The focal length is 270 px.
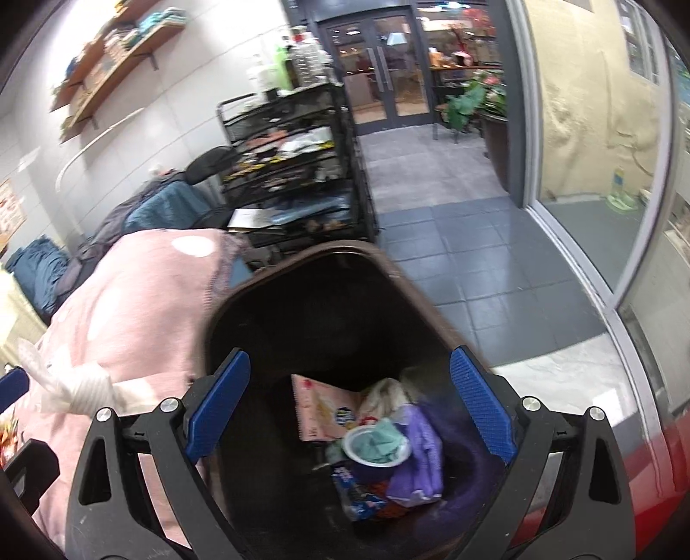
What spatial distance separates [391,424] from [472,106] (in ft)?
6.08

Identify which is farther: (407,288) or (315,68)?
(315,68)

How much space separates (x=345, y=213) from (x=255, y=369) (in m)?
0.52

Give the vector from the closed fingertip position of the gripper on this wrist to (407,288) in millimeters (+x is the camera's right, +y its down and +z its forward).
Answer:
(46, -28, 86)

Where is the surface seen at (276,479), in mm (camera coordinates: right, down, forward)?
(-84, 230, 230)

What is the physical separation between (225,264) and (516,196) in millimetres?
1516

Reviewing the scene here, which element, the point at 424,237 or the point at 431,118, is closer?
the point at 424,237

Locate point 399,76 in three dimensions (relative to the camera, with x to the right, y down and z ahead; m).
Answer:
(0.748, -3.054, 3.114)

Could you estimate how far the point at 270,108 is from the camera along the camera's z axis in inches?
24.37

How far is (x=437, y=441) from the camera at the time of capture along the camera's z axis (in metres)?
0.30

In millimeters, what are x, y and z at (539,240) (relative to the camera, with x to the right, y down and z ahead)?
(930, -187, 1055)

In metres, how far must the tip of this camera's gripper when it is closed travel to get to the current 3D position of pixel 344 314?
0.20

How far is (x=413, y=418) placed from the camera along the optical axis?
333mm

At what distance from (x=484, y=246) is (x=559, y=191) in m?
0.63

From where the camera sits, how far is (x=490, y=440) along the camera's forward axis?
2.56 inches

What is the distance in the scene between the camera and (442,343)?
7.04 inches

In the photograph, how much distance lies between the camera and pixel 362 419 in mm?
372

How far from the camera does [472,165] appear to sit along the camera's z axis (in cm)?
208.1

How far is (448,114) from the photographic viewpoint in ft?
5.24

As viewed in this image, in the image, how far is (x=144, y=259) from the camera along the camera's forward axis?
28.3cm

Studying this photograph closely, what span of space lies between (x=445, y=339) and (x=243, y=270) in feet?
1.32

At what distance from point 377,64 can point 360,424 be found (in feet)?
14.21

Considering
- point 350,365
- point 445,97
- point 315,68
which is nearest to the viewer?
point 350,365

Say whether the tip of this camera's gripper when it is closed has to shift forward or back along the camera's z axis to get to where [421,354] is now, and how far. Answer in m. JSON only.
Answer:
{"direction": "forward", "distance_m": 0.112}

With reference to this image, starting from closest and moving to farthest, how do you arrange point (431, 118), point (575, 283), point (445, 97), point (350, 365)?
point (350, 365)
point (575, 283)
point (445, 97)
point (431, 118)

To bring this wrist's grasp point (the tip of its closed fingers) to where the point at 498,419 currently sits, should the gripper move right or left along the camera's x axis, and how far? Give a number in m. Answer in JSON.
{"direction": "right", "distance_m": 0.045}

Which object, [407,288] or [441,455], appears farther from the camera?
[441,455]
